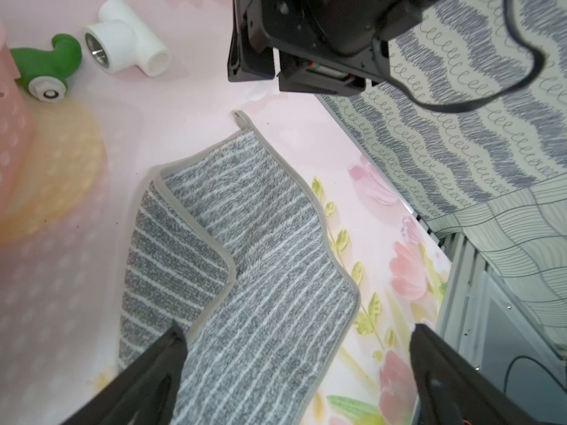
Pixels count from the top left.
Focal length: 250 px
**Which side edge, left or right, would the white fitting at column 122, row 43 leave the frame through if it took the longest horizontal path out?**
Right.

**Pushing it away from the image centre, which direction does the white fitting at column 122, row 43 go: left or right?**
Left.

